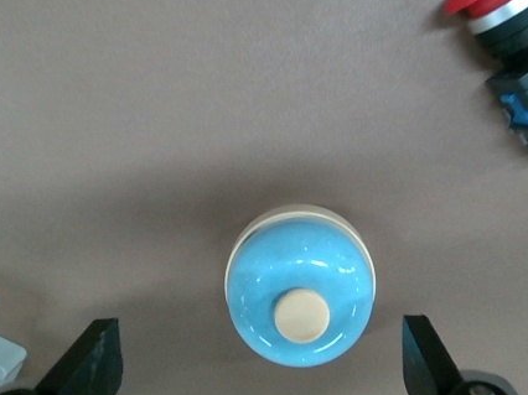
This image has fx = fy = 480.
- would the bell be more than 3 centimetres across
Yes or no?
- yes
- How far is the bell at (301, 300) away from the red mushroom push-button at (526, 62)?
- 12.2 centimetres
